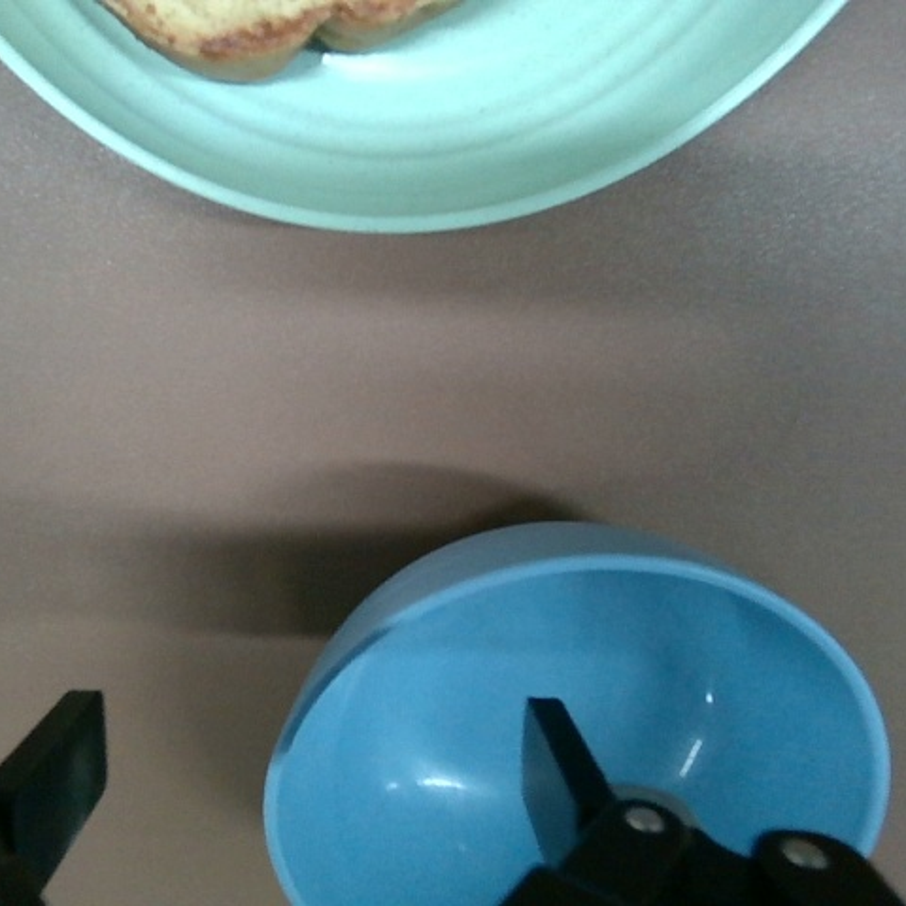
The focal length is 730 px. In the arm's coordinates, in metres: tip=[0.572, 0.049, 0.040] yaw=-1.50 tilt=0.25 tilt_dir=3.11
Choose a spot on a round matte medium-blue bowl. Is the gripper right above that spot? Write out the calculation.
Round matte medium-blue bowl: pixel (708, 697)
Where the gripper would land: (318, 711)
Offset right in the picture: about 0.104 m
Offset up in the picture: about -0.014 m
Picture right, in the arm's axes = (cos(yaw), sin(yaw)) = (cos(-1.50), sin(-1.50)) = (0.071, -0.997)
Picture up, in the arm's axes = (-sin(yaw), cos(yaw)) = (0.997, 0.071)
Move = offset right * picture right + offset up * picture up = 0.104 * (0.071, -0.997) + (-0.014) * (0.997, 0.071) = (-0.007, -0.105) m
New position = tip + move = (0.572, 0.049) + (-0.007, -0.105) = (0.565, -0.056) m
Distance to move = sqrt((-0.007)^2 + (-0.105)^2) = 0.105 m
Lined up (within 0.02 m)? 0.105 >= 0.02, so no
